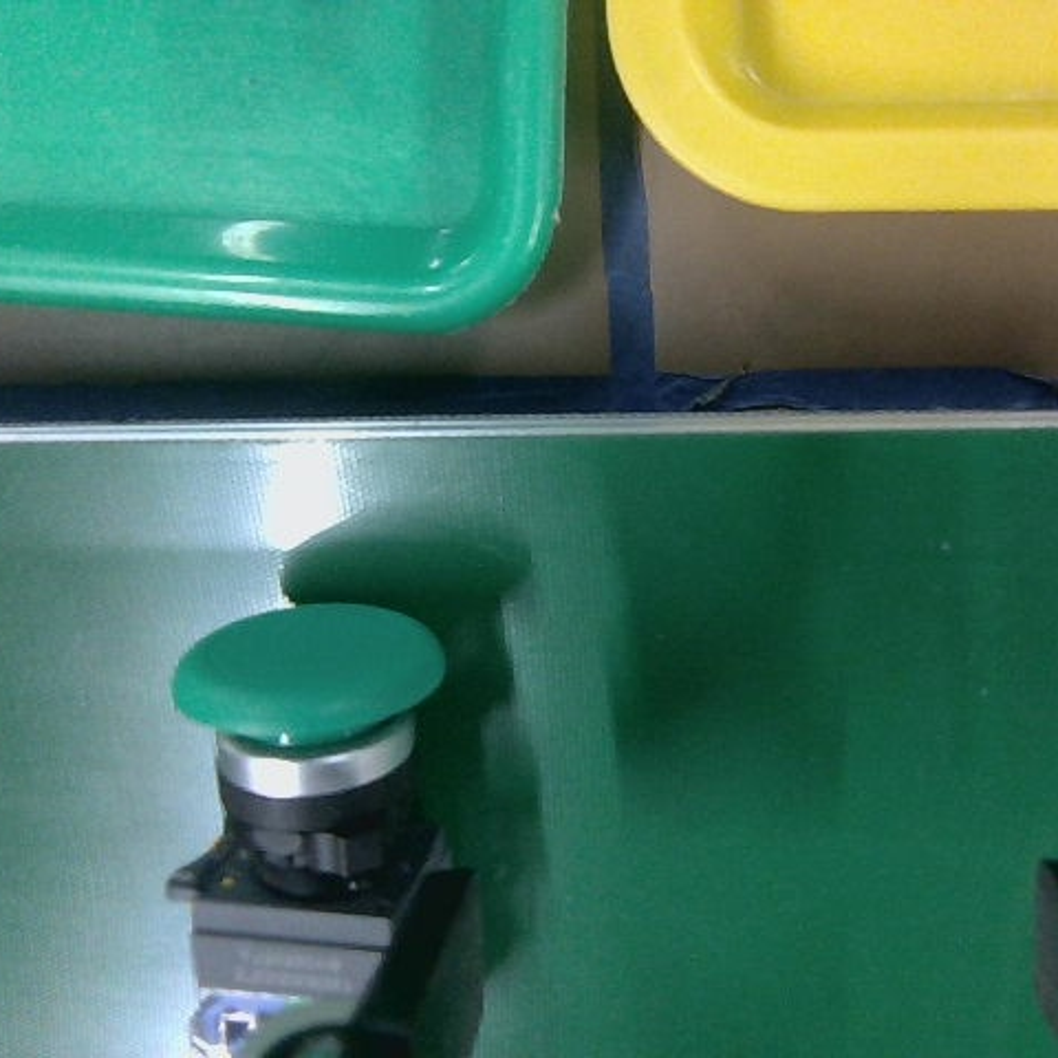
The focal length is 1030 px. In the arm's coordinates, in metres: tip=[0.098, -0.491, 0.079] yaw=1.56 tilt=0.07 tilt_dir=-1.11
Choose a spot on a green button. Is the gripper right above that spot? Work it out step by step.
Green button: at (316, 673)
Where the gripper would land: (751, 849)
Gap right in the image ≈ -0.066 m
Gap up in the image ≈ 0.037 m
Image right, in the arm's axes = (cos(yaw), sin(yaw)) = (cos(1.56), sin(1.56)) = (0.011, 1.000)
Image up, in the arm's axes = (-sin(yaw), cos(yaw)) = (-1.000, 0.011)
Move = gap right · image right + gap up · image up = -0.066 · (0.011, 1.000) + 0.037 · (-1.000, 0.011) = (-0.038, -0.066) m
Target = tip + move = (0.098, -0.491) + (-0.038, -0.066) = (0.060, -0.557) m
Length of the move = √((-0.038)² + (-0.066)²) = 0.076 m
Lined up (within 0.02 m)? 0.076 ≥ 0.02, so no
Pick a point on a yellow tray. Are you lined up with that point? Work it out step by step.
Yellow tray: at (801, 104)
Where the gripper would land: (751, 849)
Gap right in the image ≈ 0.012 m
Gap up in the image ≈ 0.135 m
Image right, in the arm's axes = (cos(yaw), sin(yaw)) = (cos(1.56), sin(1.56)) = (0.011, 1.000)
Image up, in the arm's axes = (-sin(yaw), cos(yaw)) = (-1.000, 0.011)
Move = gap right · image right + gap up · image up = 0.012 · (0.011, 1.000) + 0.135 · (-1.000, 0.011) = (-0.135, 0.013) m
Target = tip + move = (0.098, -0.491) + (-0.135, 0.013) = (-0.037, -0.478) m
Length of the move = √((-0.135)² + 0.013²) = 0.136 m
Lined up (within 0.02 m)? 0.136 ≥ 0.02, so no
